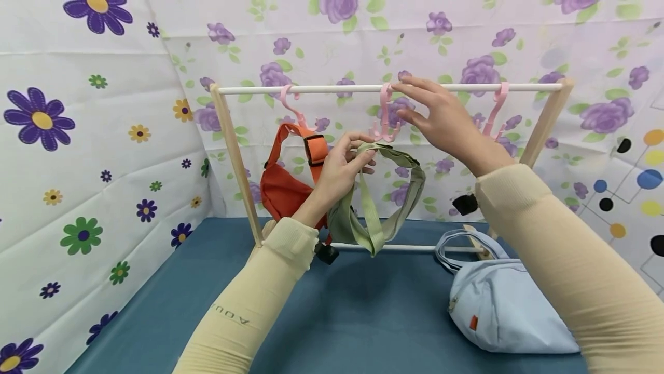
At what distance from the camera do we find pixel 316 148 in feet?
1.566

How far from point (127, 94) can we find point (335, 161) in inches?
17.30

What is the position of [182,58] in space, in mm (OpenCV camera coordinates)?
(-319, -303, 538)

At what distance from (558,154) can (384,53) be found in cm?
49.9

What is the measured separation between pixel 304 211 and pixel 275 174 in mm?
276

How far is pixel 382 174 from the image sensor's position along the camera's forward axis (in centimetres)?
71.2

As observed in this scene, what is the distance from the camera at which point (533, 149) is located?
47.5 cm

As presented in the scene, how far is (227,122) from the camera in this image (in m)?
0.491

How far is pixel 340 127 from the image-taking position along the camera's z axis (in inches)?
25.21

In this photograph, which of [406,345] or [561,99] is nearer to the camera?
[561,99]

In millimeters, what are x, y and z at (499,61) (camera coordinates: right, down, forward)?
(345, -292, 531)

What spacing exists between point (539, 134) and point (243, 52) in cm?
61.9

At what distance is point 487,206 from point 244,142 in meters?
0.584

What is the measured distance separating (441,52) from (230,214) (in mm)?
753

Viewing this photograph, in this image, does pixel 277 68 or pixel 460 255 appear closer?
pixel 277 68

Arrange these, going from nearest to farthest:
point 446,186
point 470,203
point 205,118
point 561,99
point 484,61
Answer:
1. point 470,203
2. point 561,99
3. point 484,61
4. point 205,118
5. point 446,186

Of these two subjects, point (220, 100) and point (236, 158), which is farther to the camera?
point (236, 158)

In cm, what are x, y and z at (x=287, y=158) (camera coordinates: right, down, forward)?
(-12.6, -8.9, 68.8)

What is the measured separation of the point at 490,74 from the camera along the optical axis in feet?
1.782

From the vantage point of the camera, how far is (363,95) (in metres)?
0.595

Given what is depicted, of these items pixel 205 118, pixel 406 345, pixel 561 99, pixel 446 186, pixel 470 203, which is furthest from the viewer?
pixel 446 186

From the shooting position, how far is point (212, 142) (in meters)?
0.662

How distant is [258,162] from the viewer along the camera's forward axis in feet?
2.335
